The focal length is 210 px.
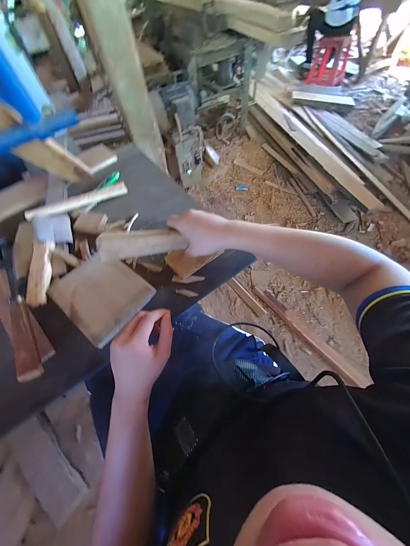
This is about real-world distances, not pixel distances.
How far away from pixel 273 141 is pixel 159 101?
961 millimetres

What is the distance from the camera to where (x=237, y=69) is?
1.580 metres

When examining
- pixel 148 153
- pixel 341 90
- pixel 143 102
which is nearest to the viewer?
pixel 143 102

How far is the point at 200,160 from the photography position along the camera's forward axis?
143.9cm

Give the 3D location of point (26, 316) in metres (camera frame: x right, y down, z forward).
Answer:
(-0.336, 0.081, 0.400)

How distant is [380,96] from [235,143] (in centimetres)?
144.6

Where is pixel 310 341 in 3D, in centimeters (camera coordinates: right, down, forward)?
(52.4, 33.9, 105.9)

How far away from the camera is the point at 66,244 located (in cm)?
51.3

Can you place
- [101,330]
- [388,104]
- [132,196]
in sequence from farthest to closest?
1. [388,104]
2. [132,196]
3. [101,330]

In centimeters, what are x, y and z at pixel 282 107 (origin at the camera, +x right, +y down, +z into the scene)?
(67.7, -143.7, 184.6)

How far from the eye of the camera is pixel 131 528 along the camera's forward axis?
27.8cm

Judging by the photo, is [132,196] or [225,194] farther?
[225,194]

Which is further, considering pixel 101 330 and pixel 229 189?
pixel 229 189

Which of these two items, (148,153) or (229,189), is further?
(229,189)

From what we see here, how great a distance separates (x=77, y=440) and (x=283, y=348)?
3.296 ft

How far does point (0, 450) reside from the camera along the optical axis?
0.866 m

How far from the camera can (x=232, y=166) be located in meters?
1.718

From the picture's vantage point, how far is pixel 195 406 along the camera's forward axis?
0.377 m

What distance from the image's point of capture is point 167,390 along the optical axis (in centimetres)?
42.6

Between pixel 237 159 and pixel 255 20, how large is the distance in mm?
735

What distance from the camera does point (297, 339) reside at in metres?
1.080

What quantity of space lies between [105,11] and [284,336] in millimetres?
1491

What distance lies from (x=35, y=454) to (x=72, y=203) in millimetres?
1022
